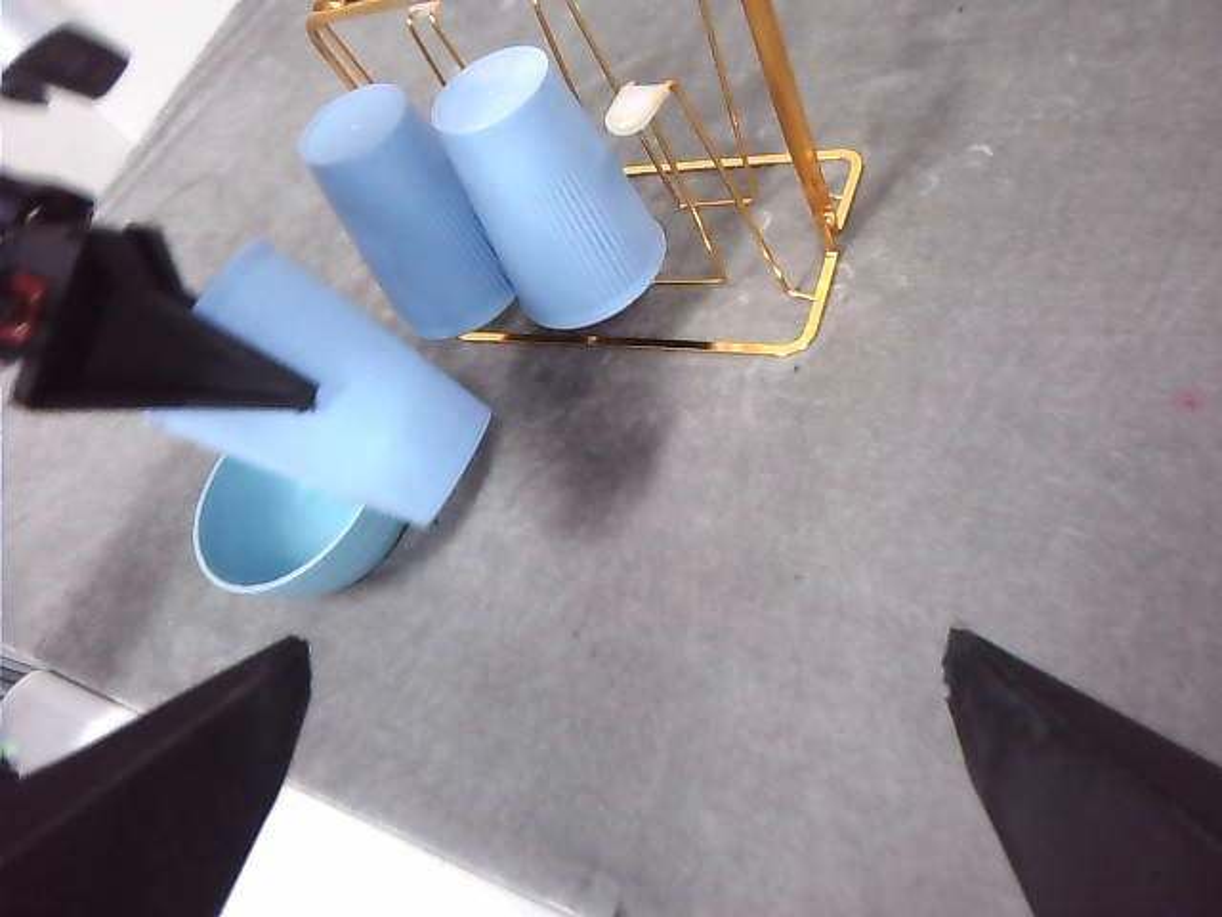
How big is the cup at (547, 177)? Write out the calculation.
Actual span ≈ 12.4 cm
Endpoints: (487, 57), (614, 312)
Span in the image = √((614 - 487)² + (312 - 57)²) = 285 px
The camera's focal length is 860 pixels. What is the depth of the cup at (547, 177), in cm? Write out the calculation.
Distance = focal length · actual span / span in the image = 860 · 12.4 / 285 = 37.4 cm
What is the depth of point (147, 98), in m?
0.919
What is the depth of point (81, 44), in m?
0.268
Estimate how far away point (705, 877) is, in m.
0.320
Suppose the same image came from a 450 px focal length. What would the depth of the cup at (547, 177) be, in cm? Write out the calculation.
Distance = focal length · actual span / span in the image = 450 · 12.4 / 285 = 19.6 cm
